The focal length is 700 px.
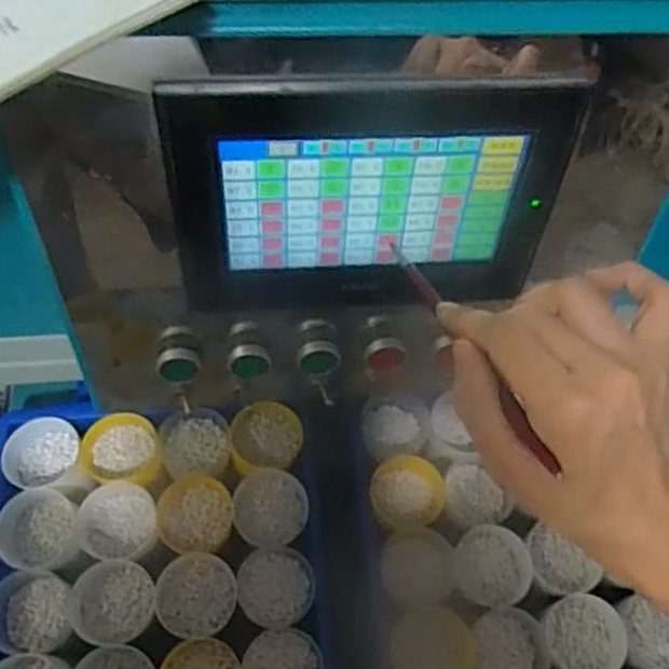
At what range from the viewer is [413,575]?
0.59 metres

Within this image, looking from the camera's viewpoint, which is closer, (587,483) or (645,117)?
(587,483)

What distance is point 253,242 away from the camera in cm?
37.8

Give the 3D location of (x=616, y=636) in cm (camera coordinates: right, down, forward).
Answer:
(23.3, 24.9, 57.8)

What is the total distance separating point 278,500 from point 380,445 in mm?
106

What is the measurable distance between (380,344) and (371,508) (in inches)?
8.35

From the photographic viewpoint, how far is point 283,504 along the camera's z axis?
1.989ft

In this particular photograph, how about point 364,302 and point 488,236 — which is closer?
point 488,236

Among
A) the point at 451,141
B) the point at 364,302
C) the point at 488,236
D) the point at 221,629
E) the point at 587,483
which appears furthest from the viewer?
the point at 221,629

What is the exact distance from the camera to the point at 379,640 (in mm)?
562

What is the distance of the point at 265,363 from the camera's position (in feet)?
1.47

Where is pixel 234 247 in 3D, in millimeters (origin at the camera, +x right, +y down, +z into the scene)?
(-54, -47, 378)

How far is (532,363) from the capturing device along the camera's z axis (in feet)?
0.94

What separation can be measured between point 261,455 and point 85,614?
7.39 inches

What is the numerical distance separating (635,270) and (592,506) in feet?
0.34

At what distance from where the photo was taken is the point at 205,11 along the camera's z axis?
281 mm

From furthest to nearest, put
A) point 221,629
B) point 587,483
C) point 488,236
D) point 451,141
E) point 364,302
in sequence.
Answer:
1. point 221,629
2. point 364,302
3. point 488,236
4. point 451,141
5. point 587,483

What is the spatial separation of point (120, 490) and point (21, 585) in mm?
103

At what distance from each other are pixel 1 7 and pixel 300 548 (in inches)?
18.34

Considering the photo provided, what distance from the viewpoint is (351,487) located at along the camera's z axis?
610 mm

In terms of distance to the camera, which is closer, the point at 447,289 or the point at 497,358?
the point at 497,358

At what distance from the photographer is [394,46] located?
0.43m

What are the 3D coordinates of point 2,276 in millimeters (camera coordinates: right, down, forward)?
(-213, -37, 450)
